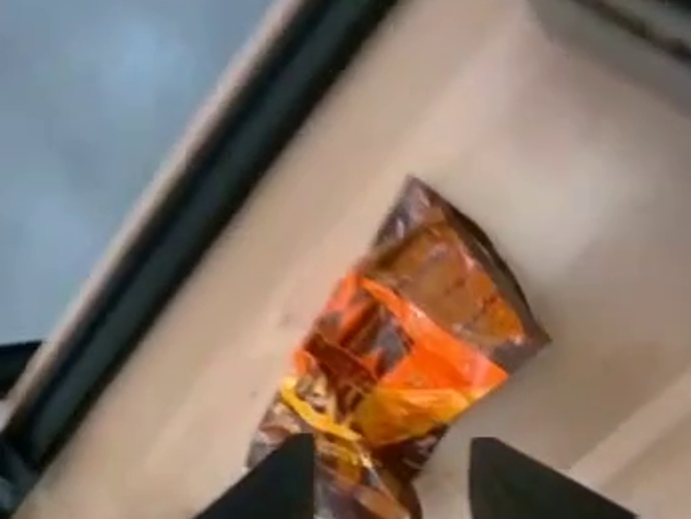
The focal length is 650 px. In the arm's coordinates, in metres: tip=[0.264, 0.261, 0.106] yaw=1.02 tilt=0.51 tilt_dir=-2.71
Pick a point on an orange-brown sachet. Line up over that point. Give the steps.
Orange-brown sachet: at (404, 370)
Spot straight below the gripper: (497, 389)
Offset right in the picture ~ -0.019 m
Offset up in the picture ~ 0.010 m
Picture right, in the arm's axes = (cos(yaw), sin(yaw)) = (cos(1.02), sin(1.02)) = (0.523, 0.852)
Picture up, in the arm's axes = (-sin(yaw), cos(yaw)) = (-0.852, 0.523)
Move = offset right * picture right + offset up * picture up = -0.019 * (0.523, 0.852) + 0.010 * (-0.852, 0.523) = (-0.018, -0.011) m
Target = tip + move = (0.264, 0.261) + (-0.018, -0.011) = (0.246, 0.250) m
Length of the move = sqrt((-0.018)**2 + (-0.011)**2) = 0.021 m
Lined up to begin with (within 0.02 m)? 0.021 >= 0.02, so no
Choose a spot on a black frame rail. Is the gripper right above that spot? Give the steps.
Black frame rail: at (176, 230)
Spot straight below the gripper: (497, 389)
Offset right in the picture ~ -0.115 m
Offset up in the picture ~ 0.056 m
Picture right, in the arm's axes = (cos(yaw), sin(yaw)) = (cos(1.02), sin(1.02)) = (0.523, 0.852)
Picture up, in the arm's axes = (-sin(yaw), cos(yaw)) = (-0.852, 0.523)
Move = offset right * picture right + offset up * picture up = -0.115 * (0.523, 0.852) + 0.056 * (-0.852, 0.523) = (-0.108, -0.069) m
Target = tip + move = (0.264, 0.261) + (-0.108, -0.069) = (0.156, 0.192) m
Length of the move = sqrt((-0.108)**2 + (-0.069)**2) = 0.128 m
Lined up (within 0.02 m)? 0.128 >= 0.02, so no
